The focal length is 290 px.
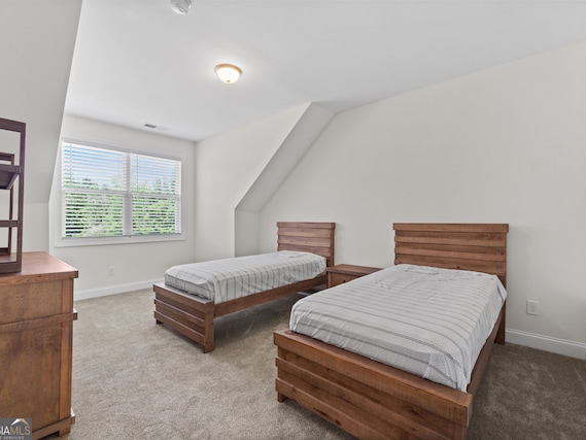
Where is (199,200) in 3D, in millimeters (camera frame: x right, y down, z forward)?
(-1695, -355, 5218)

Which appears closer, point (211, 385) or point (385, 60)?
point (211, 385)

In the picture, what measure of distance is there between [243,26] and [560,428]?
10.5 feet

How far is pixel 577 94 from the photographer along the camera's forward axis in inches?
92.5

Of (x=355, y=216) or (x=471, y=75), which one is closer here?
(x=471, y=75)

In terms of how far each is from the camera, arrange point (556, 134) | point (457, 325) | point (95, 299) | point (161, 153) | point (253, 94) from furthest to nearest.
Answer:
point (161, 153)
point (95, 299)
point (253, 94)
point (556, 134)
point (457, 325)

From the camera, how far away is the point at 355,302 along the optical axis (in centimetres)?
182

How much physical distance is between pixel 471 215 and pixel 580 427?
174 cm

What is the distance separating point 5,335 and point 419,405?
6.11ft

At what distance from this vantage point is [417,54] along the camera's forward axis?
249 cm

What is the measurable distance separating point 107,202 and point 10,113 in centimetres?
211

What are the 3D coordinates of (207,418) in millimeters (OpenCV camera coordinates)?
(-488, 1135, 1647)

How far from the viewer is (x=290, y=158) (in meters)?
4.22

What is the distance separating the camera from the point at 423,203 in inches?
124

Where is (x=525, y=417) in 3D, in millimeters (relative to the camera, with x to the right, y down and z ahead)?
(1334, 1133, 1637)

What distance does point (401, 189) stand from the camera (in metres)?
3.31

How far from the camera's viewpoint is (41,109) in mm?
2344

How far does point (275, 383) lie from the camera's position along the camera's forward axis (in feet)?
6.10

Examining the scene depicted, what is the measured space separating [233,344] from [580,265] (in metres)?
2.99

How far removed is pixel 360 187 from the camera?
3.68 meters

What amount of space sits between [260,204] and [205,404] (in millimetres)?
3315

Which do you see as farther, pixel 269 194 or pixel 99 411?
pixel 269 194

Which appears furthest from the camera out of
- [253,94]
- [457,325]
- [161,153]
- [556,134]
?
[161,153]
